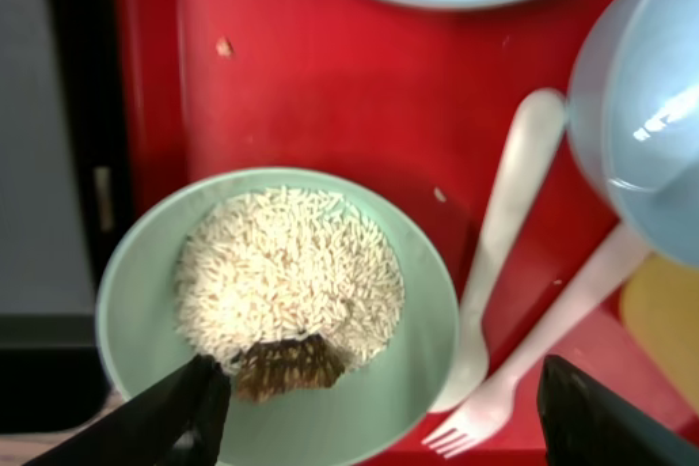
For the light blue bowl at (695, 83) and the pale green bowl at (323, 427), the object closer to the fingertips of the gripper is the pale green bowl.
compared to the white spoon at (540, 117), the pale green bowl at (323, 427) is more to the left in this shot.
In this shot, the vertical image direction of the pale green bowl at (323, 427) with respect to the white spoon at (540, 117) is down.
